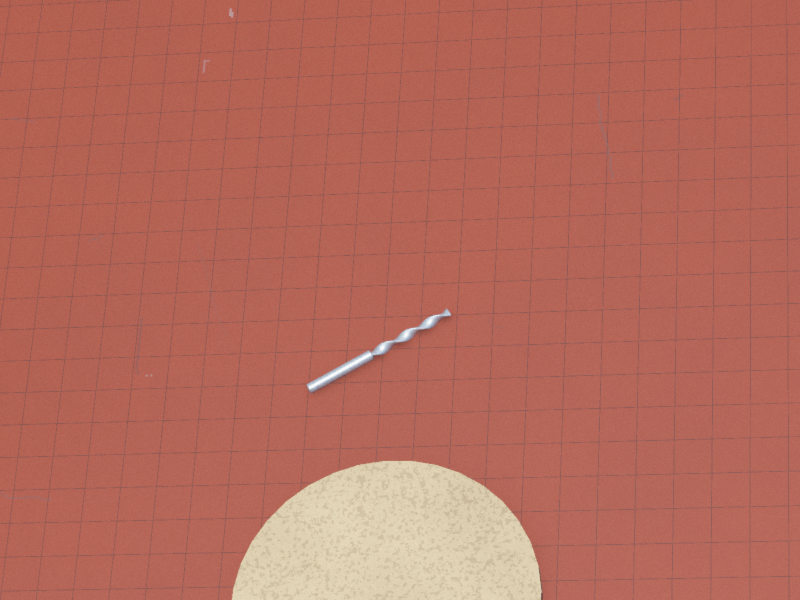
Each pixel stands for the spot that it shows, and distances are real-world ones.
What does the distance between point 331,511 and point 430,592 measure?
44 mm

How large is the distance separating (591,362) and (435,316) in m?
0.054

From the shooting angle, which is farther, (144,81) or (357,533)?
(144,81)

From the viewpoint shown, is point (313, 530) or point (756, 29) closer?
point (313, 530)

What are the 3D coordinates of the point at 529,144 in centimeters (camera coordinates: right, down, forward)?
(4.3, -5.2, 107.7)

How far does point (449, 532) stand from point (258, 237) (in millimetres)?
133

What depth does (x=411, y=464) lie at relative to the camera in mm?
1021

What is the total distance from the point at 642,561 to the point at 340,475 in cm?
10.1

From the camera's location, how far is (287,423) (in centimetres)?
104.0

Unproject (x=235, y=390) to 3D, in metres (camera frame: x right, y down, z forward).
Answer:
(-0.054, 0.030, 1.050)

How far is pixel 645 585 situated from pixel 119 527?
0.561 ft

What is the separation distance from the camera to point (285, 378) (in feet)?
3.440

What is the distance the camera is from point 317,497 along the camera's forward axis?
1021mm

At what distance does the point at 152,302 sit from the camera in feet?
3.515

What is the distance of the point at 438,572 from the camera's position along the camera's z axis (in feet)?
3.284

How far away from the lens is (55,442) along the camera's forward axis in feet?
3.450

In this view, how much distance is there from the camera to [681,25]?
1.089 meters

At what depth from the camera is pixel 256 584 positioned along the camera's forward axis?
1.010m

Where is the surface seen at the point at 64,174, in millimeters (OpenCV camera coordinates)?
(-115, -43, 1102)

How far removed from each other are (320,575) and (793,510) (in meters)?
0.148

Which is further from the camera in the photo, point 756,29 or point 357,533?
point 756,29
